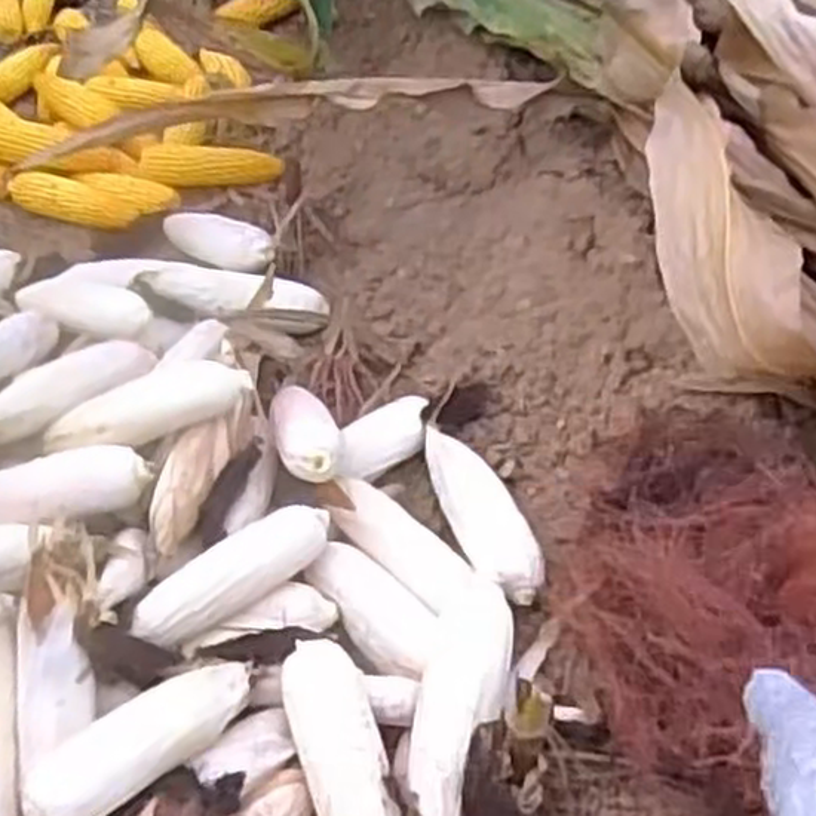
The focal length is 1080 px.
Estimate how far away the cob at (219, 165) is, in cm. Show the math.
Opposite edges: (137, 162), (283, 171)
True span ≈ 19.4 cm
Span in the image = √((283 - 137)² + (171 - 162)²) = 146 px
Distance from the camera = focal length · true span / span in the image = 1080 · 19.4 / 146 = 143.5 cm
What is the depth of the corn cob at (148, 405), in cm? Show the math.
Opposite edges: (42, 447), (247, 371)
True span ≈ 20.1 cm
Span in the image = √((247 - 42)² + (447 - 371)²) = 219 px
Distance from the camera = focal length · true span / span in the image = 1080 · 20.1 / 219 = 99.1 cm
